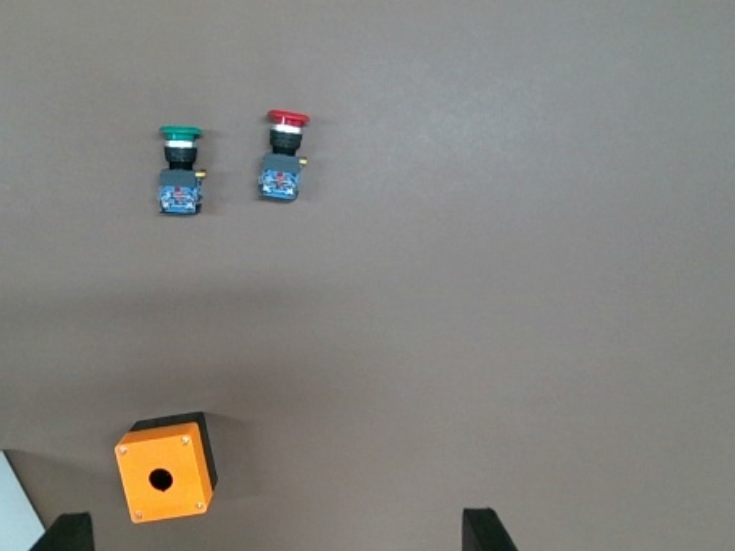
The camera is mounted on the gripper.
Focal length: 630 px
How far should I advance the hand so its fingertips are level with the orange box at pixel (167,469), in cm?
The orange box at pixel (167,469) lies ahead of the gripper tips, along the gripper axis, by 39.6cm.

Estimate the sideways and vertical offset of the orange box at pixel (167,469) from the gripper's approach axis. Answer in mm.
The in-plane displacement from the gripper axis to the orange box at pixel (167,469) amounts to 126mm to the left and 149mm down.

